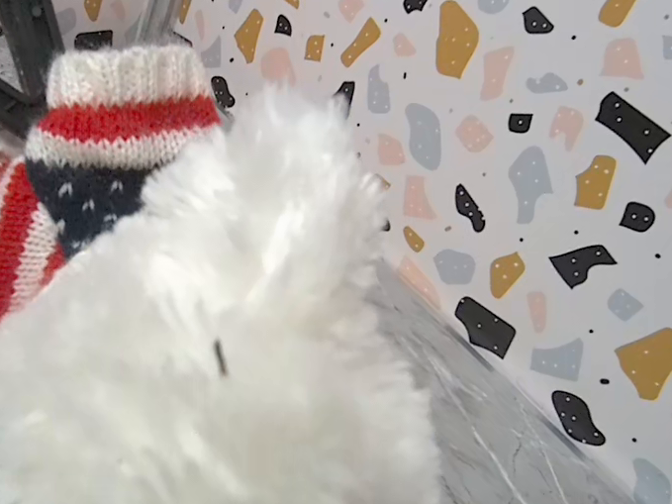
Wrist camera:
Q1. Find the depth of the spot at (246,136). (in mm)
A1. I'd say 114 millimeters.

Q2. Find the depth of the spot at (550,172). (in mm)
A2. I'd say 617 millimeters.

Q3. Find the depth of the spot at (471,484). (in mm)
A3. I'd say 492 millimeters.

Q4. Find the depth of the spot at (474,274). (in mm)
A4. I'd say 664 millimeters.

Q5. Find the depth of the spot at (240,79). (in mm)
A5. I'd say 797 millimeters.

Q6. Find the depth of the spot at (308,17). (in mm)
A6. I'd say 735 millimeters.

